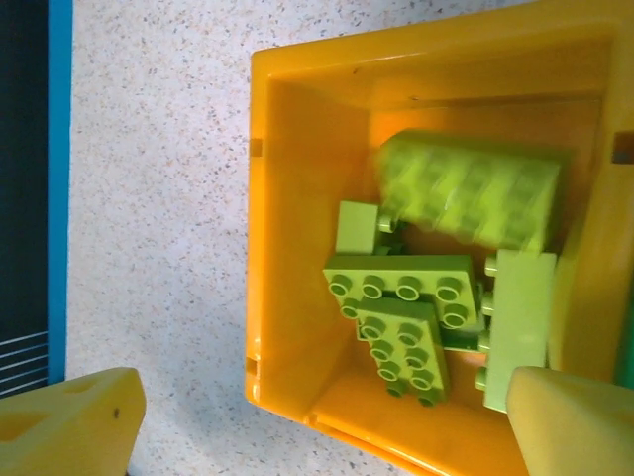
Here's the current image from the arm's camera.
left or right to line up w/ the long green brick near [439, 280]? right
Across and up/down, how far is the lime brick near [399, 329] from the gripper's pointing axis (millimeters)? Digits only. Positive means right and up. [32, -32]
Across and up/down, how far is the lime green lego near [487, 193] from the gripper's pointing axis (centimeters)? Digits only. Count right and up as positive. [5.6, 2.9]
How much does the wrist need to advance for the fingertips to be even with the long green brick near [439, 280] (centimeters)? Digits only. 6.1
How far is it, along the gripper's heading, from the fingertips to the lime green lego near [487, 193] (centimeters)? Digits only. 5.8
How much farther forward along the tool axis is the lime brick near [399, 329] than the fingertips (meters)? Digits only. 0.061
